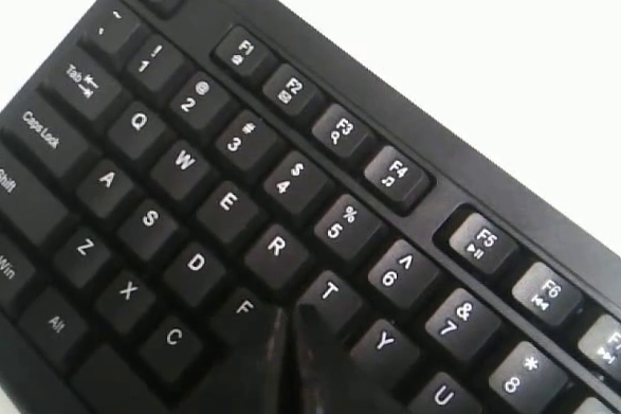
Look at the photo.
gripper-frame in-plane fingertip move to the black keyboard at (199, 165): 2.5 centimeters left / 3.7 centimeters up
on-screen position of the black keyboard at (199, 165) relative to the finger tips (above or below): above
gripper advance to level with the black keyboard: 4.7 centimeters
